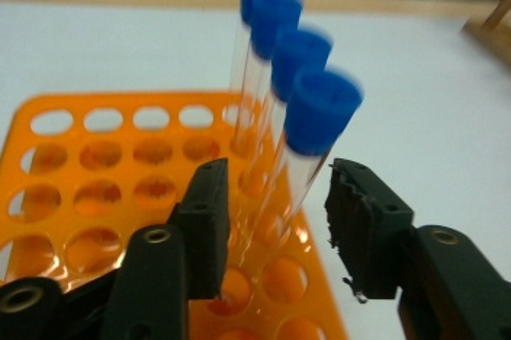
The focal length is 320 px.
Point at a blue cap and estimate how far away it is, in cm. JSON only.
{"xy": [324, 100], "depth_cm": 7.5}
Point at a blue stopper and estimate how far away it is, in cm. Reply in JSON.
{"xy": [275, 16], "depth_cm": 9.6}
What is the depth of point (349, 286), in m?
0.17
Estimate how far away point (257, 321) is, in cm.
11.0
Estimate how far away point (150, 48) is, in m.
0.27
